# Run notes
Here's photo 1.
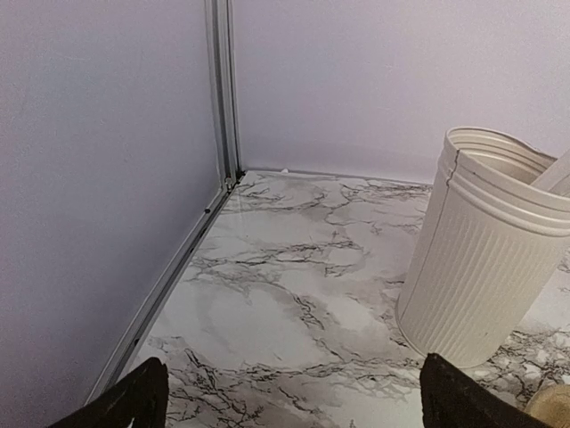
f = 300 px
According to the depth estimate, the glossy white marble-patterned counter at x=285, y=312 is 24.8 centimeters from the camera.
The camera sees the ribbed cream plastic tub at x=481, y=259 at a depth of 14.5 centimeters.
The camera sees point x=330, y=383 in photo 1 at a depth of 19.3 centimeters.
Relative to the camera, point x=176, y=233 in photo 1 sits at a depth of 37.5 centimeters.
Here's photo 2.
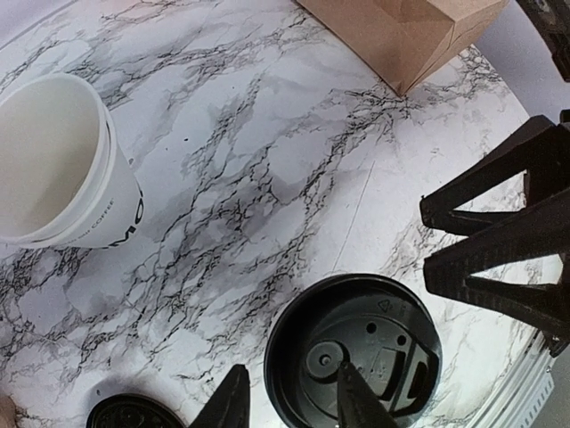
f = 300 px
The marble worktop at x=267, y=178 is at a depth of 25.4 centimeters.
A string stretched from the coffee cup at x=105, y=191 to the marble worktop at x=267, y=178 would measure 14.6 centimeters.
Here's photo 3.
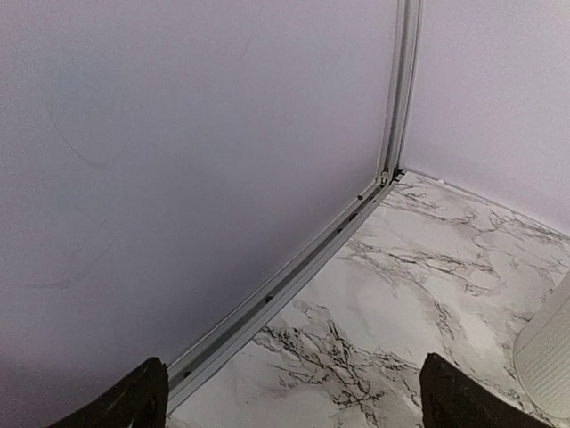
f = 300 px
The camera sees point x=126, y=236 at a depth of 16.9 centimeters.
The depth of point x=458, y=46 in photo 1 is 34.3 centimeters.
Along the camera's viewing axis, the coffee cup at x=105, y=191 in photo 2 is 12.8 centimeters out.
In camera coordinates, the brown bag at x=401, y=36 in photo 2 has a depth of 26.1 centimeters.
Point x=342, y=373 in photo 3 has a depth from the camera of 20.4 centimeters.
